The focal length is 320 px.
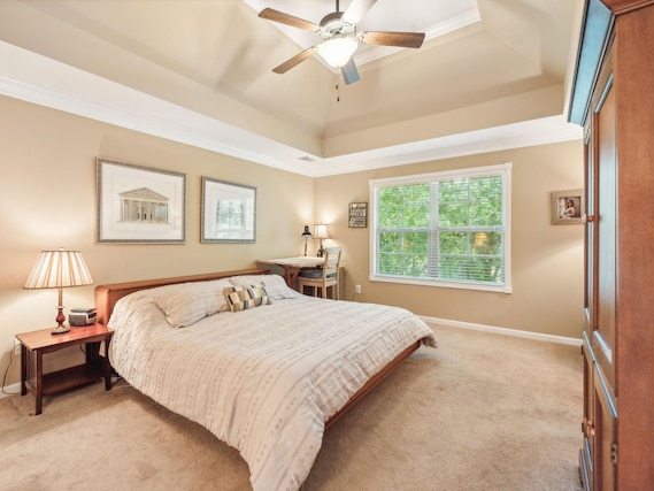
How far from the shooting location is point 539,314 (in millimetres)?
3895

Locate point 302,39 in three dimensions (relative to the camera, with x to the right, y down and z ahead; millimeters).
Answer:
(-260, -2141, 3280)

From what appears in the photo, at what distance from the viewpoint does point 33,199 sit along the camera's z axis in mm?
2444

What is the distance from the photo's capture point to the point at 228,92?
3.31m

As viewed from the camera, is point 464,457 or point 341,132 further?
point 341,132

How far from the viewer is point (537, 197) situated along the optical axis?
389 cm

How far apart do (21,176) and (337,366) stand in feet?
9.27

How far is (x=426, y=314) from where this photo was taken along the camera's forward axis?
4619mm

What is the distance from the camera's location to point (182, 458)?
1735 mm

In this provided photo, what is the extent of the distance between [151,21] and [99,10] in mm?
338

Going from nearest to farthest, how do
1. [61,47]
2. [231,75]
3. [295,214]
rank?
[61,47] < [231,75] < [295,214]

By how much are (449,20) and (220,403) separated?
3.75 meters

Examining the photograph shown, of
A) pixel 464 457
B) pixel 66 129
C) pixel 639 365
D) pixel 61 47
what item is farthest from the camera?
pixel 66 129

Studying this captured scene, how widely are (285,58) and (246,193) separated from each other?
68.7 inches

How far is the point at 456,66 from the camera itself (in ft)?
11.1

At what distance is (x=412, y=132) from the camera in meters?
4.05

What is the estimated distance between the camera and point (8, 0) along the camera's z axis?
1935 millimetres

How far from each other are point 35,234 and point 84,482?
1.96 metres

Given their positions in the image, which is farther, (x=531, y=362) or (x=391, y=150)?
(x=391, y=150)

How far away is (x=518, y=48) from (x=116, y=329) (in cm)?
442

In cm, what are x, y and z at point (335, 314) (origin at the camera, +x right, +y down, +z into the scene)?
(6, 62, 286)

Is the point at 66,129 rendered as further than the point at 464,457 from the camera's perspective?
Yes

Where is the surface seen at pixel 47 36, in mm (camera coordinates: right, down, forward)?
(-1952, -1459, 2107)
